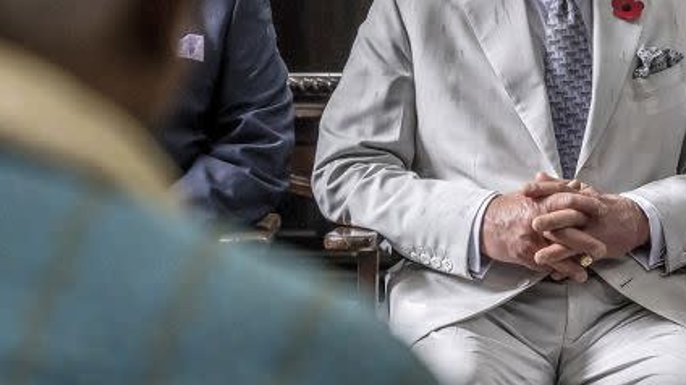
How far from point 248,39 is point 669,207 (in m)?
1.15

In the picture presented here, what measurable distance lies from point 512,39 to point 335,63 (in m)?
3.47

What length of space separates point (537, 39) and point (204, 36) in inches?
32.0

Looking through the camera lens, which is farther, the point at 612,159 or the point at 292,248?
the point at 292,248

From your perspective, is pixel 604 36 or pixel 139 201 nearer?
pixel 139 201

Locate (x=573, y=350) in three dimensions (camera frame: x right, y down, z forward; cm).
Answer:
(48, 33, 361)

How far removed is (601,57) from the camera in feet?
12.5

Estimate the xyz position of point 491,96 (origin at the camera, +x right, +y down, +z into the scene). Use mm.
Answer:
(326, -212, 3806)

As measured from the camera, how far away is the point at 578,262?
142 inches

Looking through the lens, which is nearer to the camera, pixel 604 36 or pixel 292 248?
pixel 604 36

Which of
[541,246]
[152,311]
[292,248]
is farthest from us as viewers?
[292,248]

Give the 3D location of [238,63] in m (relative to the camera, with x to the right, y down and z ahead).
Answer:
(-0.25, -0.31, 4.17)

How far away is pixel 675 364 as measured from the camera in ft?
11.4

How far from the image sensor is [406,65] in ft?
12.8

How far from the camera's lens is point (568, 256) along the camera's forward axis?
3569 mm

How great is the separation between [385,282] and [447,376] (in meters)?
0.46

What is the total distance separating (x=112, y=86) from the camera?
1018mm

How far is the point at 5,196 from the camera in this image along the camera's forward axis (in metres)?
0.92

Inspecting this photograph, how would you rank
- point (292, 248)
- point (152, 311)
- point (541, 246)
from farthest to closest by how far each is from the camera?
point (292, 248) > point (541, 246) > point (152, 311)

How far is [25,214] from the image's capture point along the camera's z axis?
92 cm

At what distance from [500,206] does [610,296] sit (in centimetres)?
31

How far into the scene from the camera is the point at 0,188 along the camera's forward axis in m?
0.92

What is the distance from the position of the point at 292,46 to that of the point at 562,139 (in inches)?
140
